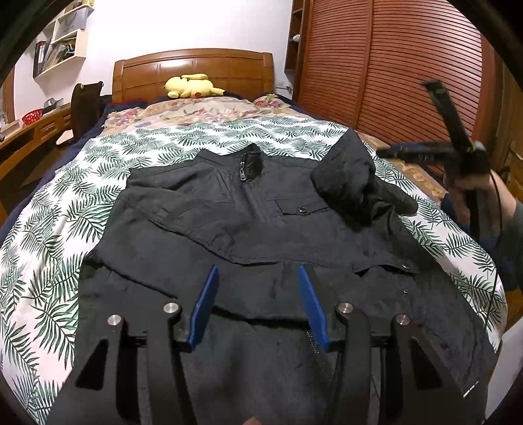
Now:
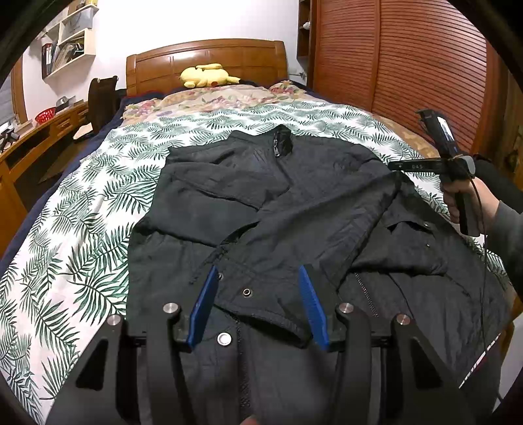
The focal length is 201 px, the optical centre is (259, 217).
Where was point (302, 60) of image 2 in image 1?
[290, 73]
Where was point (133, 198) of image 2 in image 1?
[90, 224]
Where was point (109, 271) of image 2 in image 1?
[63, 302]
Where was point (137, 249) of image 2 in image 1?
[86, 284]
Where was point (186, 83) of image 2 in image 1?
[170, 93]
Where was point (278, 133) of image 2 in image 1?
[245, 154]
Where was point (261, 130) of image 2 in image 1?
[232, 148]
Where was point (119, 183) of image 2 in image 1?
[83, 203]
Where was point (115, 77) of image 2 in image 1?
[100, 83]
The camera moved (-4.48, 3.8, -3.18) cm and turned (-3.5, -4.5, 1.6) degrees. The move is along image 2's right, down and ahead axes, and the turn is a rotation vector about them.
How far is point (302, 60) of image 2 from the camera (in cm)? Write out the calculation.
Match in image 1: (290, 73)
Lens distortion: too large to triangulate
Depth ≈ 151.7 cm
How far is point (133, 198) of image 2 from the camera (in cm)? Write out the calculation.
Match in image 1: (90, 224)
Lens distortion: too large to triangulate
Depth ≈ 31.6 cm
